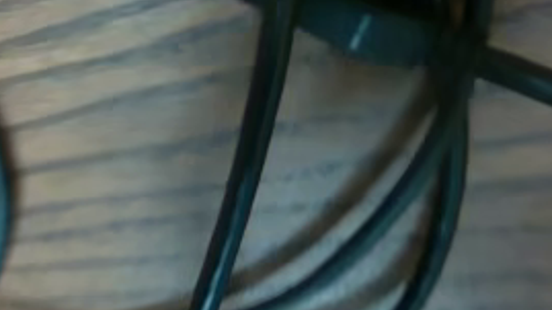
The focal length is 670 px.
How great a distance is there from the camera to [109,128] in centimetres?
12.8

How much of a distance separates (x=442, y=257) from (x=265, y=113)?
0.144 ft

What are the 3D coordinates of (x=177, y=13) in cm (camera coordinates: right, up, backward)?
(-1.8, 2.5, -11.7)

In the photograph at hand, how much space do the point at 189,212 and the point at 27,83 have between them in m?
0.041

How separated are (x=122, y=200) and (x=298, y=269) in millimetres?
39

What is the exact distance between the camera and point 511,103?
0.118 m

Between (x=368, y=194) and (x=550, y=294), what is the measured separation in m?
0.039

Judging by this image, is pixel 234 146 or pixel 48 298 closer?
pixel 234 146

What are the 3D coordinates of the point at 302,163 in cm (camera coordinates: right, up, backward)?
(0.4, -0.2, -12.7)

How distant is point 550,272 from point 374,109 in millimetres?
46

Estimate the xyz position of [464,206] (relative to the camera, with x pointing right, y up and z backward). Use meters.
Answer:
(0.034, -0.009, -0.127)

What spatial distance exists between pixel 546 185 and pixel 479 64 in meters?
0.026

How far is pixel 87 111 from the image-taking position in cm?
12.7

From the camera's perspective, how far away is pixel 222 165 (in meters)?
0.129

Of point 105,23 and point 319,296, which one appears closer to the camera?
point 105,23

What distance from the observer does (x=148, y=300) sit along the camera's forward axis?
146 mm

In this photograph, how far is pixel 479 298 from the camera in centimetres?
13.6

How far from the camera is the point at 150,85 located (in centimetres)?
12.3

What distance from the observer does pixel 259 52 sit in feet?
0.368

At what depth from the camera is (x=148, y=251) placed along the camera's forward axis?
0.460 feet

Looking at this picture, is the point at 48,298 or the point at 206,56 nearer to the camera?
the point at 206,56
